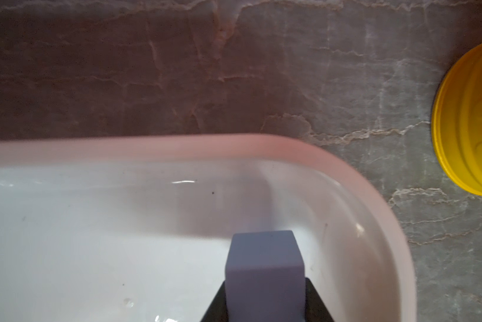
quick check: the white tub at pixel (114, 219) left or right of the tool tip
Left

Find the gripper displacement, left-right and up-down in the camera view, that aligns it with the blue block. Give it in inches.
Left 0.0 inches / up 0.7 inches

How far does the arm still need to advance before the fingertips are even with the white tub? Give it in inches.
1.0 inches

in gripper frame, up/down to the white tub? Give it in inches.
Up 0.7 inches

